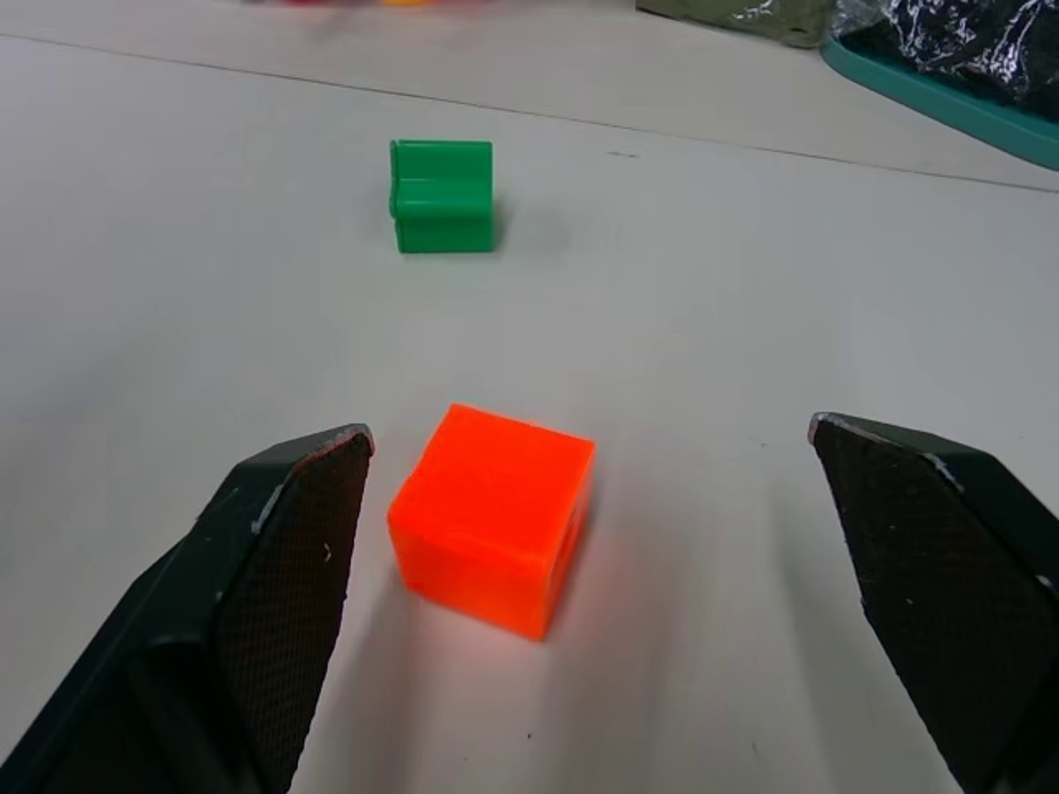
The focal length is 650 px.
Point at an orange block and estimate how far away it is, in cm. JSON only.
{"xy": [495, 518], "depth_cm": 10.6}
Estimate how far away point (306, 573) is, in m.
0.07
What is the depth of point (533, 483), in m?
0.11
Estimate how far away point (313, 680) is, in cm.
7.8
